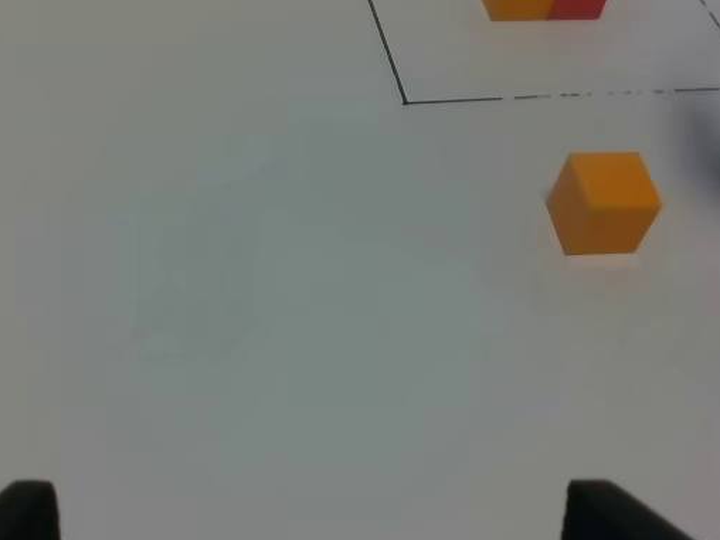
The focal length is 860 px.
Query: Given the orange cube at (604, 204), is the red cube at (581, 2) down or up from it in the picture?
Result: up
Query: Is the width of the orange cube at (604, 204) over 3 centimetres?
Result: yes
